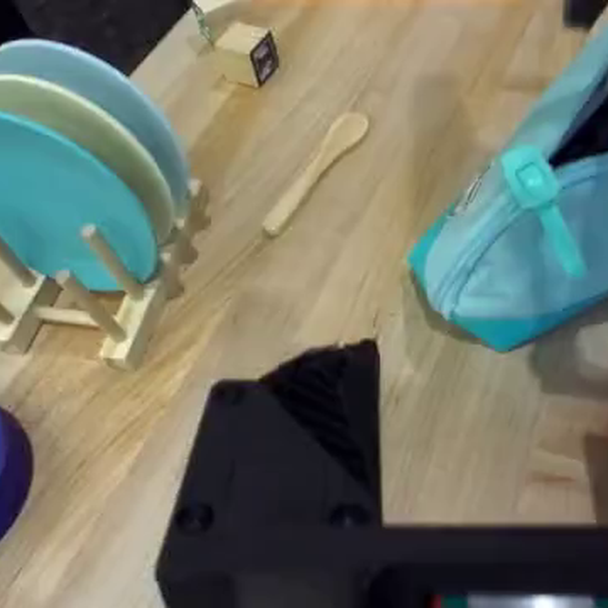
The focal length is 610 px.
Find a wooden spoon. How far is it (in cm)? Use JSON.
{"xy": [347, 132], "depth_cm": 41.1}
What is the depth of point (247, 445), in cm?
13.8
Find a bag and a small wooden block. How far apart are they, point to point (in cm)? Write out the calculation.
Bag: at (549, 235), depth ≈ 25.5 cm
Small wooden block: at (245, 49), depth ≈ 42.5 cm
Offset in the image plane ≈ 22.1 cm
Depth offset = 42.5 - 25.5 = 17.0 cm
Straight-line distance = √(offset in the image plane² + depth offset²) = √(22.1² + 17.0²) = 27.9 cm
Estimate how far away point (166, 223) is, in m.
0.328
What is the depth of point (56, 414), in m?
0.323
